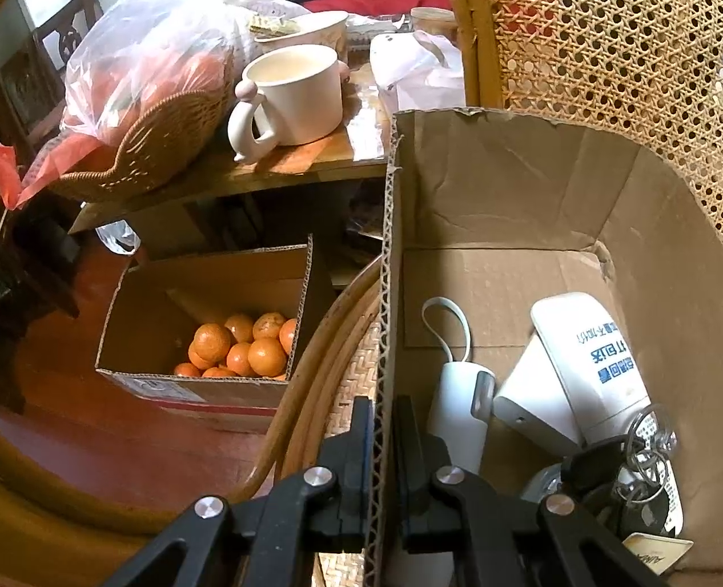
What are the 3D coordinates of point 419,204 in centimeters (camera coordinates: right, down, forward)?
(3.5, -5.5, 21.1)

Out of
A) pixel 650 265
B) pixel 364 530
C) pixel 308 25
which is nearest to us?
pixel 364 530

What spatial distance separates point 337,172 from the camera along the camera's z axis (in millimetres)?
333

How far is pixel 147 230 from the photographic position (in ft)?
1.484

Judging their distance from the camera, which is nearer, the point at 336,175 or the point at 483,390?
the point at 483,390

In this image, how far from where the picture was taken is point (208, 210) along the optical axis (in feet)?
1.492

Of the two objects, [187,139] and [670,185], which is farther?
[187,139]

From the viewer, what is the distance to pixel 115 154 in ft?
0.811

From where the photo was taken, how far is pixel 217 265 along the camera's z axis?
19.36 inches

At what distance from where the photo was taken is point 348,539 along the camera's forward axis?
6.2 centimetres

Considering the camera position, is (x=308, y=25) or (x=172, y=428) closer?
(x=308, y=25)

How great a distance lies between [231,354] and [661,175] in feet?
2.056

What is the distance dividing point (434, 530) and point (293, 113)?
1.147 ft

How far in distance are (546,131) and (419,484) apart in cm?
18.2

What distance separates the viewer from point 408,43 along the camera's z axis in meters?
0.295

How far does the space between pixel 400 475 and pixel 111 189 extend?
1.201 feet

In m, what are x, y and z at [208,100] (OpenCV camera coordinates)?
(-0.150, -0.188, 0.281)

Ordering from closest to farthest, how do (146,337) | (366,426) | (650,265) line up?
(366,426) < (650,265) < (146,337)

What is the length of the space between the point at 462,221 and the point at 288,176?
0.634 ft

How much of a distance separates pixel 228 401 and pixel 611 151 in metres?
0.484

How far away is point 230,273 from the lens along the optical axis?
508 mm

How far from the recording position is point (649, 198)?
149mm

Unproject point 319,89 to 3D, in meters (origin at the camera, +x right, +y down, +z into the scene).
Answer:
(-0.043, -0.200, 0.302)
